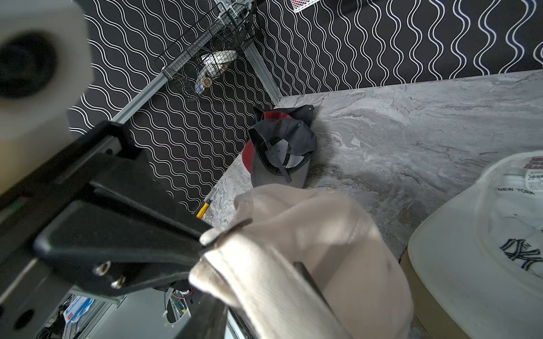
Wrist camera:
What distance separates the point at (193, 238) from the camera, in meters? 0.089
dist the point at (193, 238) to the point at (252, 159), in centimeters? 49.4
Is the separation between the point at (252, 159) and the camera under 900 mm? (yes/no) Yes
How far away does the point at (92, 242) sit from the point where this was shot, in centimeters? 7.2
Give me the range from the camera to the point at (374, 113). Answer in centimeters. 54.8
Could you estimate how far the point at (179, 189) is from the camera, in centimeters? 78.1
